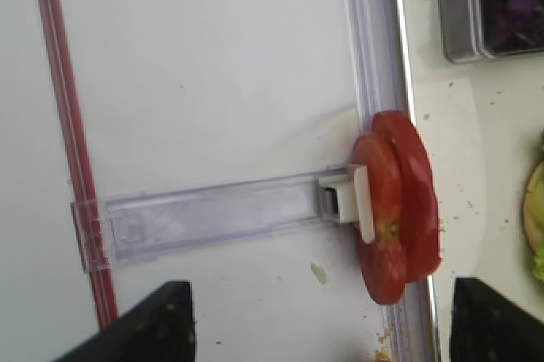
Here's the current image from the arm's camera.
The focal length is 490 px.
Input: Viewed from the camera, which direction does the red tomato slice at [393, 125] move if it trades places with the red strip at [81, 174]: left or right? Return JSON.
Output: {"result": "left"}
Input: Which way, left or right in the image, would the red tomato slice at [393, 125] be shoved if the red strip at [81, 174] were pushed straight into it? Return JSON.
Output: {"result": "right"}
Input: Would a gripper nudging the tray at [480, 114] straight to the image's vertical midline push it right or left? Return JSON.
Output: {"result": "left"}
